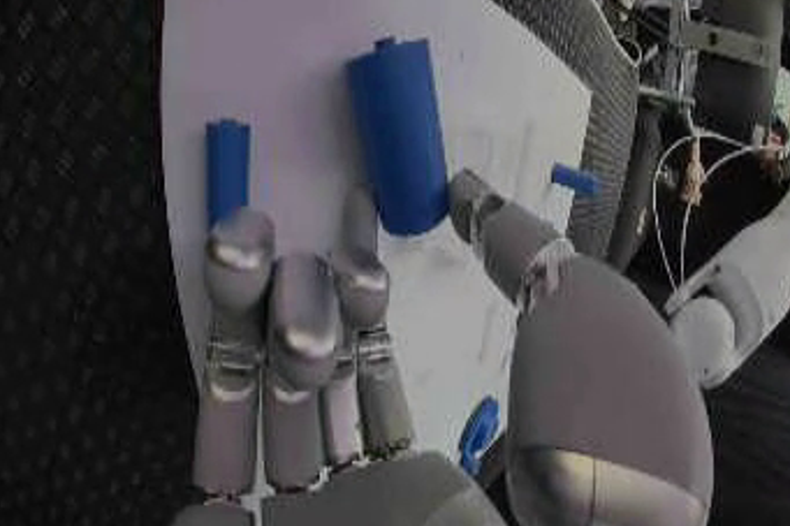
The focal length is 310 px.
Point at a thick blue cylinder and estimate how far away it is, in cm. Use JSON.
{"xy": [392, 84], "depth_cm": 10.6}
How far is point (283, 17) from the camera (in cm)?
9.4
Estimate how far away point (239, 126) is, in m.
0.085
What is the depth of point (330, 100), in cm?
11.8
